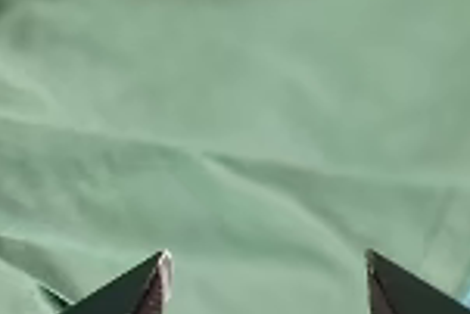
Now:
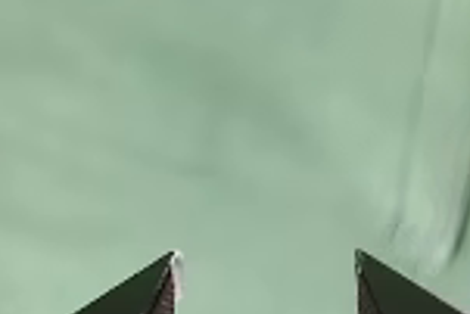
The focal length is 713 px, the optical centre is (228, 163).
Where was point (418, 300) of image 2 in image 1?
on the gripper
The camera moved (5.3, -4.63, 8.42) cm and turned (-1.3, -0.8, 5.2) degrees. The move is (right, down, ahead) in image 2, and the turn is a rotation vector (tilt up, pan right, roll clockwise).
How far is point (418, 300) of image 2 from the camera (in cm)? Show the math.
Same point in image 1: it moves with the camera, so can't triangulate
Depth ≈ 13.5 cm
